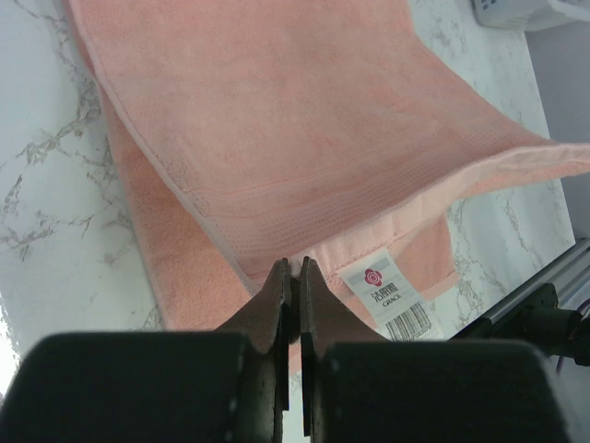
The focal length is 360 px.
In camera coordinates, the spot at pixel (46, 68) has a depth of 0.243 metres.
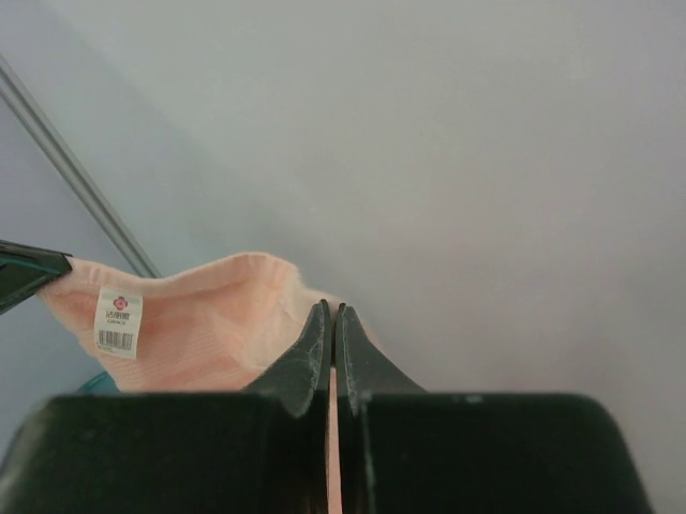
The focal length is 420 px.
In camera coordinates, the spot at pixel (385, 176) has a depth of 0.350 metres.
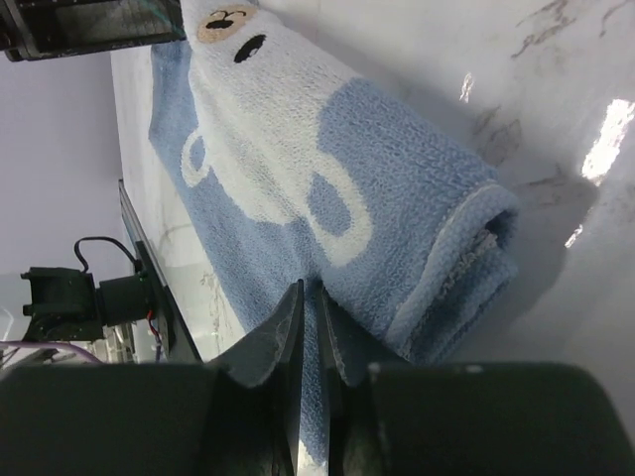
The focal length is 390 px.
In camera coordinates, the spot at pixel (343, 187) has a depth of 0.105 metres.
